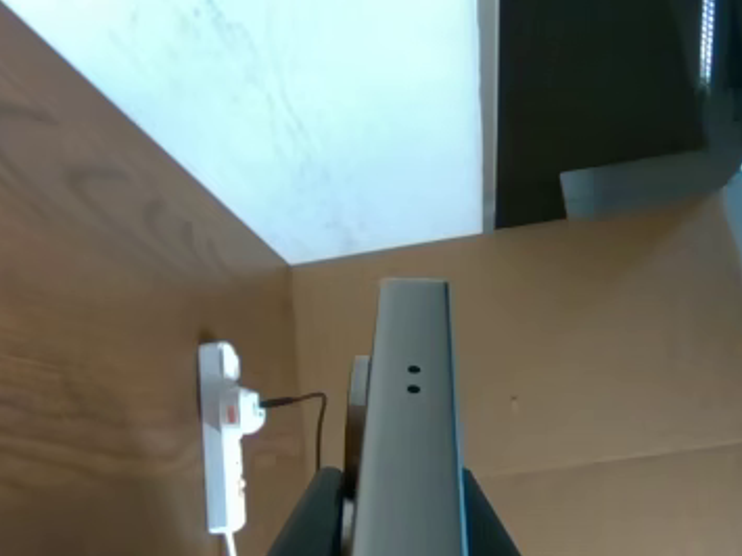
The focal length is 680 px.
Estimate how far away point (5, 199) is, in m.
0.47
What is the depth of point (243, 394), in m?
0.74
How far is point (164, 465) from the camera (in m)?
0.65
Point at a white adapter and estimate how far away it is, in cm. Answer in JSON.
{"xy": [233, 410], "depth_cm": 73.4}
